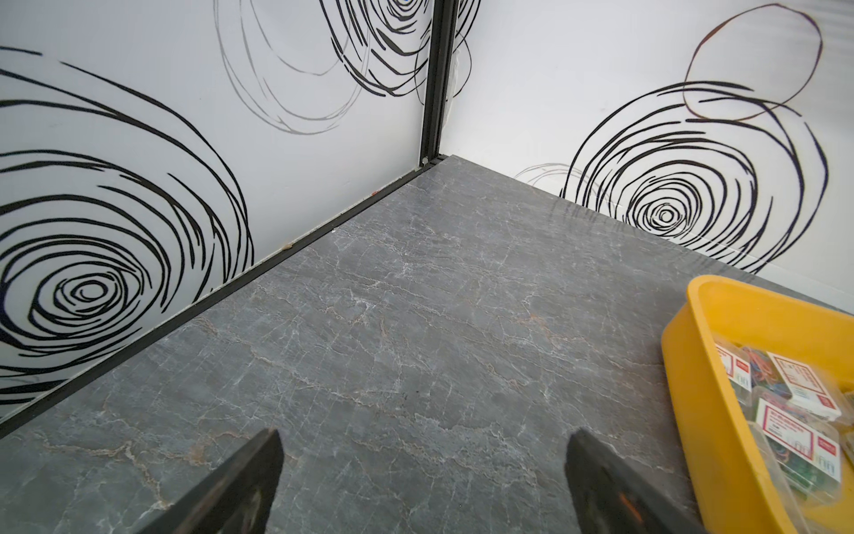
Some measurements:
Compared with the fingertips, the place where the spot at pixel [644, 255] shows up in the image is higher.
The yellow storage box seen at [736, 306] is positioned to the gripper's right.
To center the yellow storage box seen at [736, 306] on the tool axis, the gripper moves 306 mm right and 73 mm down.
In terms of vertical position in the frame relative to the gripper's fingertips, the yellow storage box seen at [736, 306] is further up.
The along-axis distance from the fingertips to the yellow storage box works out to 182 mm.
